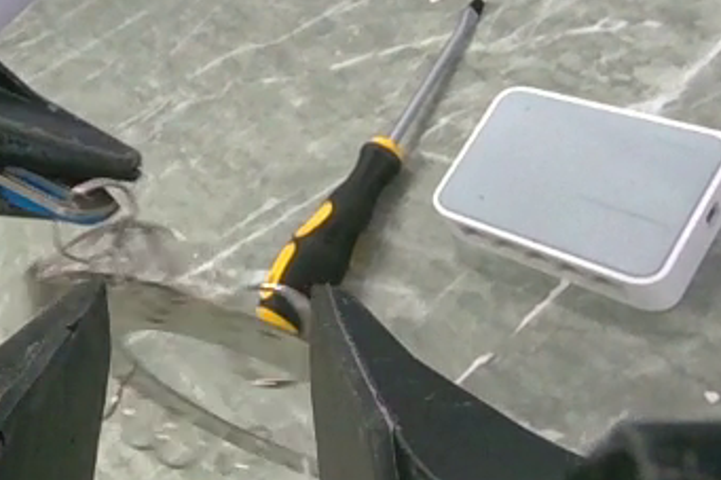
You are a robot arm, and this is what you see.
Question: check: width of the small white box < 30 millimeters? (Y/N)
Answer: N

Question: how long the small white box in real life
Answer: 105 millimeters

